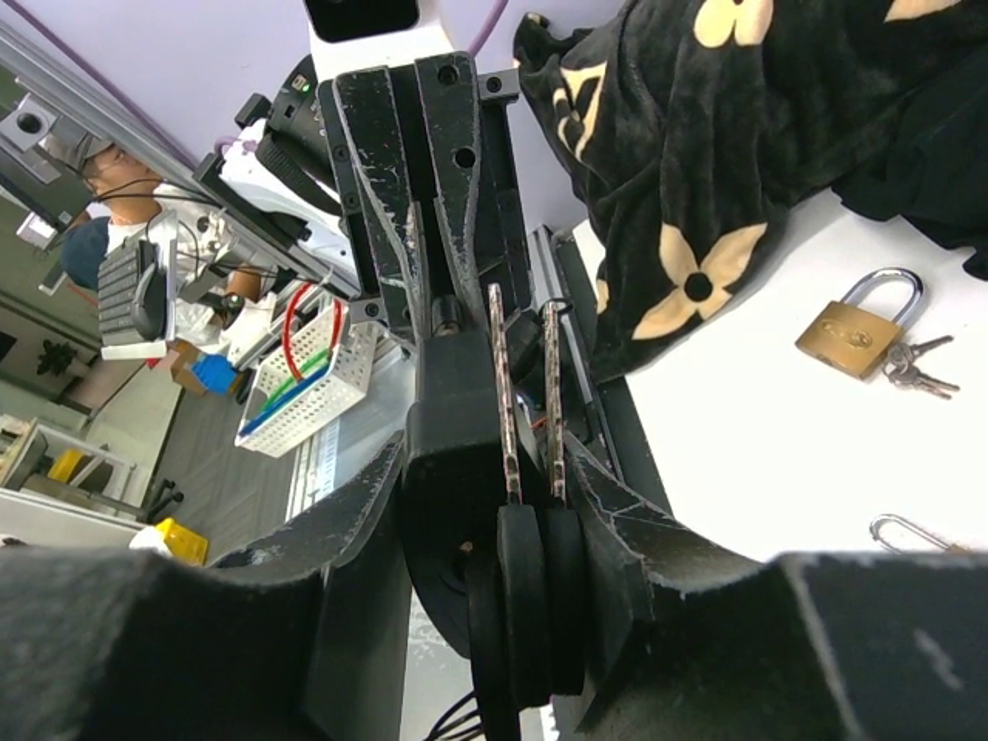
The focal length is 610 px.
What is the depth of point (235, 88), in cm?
72.7
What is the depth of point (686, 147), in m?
0.547
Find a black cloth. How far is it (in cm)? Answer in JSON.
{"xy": [695, 116], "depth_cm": 54.1}
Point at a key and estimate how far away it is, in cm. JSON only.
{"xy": [911, 377], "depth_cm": 45.6}
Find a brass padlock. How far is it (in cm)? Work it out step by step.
Pixel: (849, 338)
Edge pixels: (828, 363), (909, 270)
Size in pixels = √((909 − 828)² + (363 − 270)²) = 123 px
Real size ≈ 10.3 cm
Distance from the camera = focal length × real size / size in pixels = 610 × 10.3 / 123 = 51.1 cm
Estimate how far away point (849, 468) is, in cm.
45.8
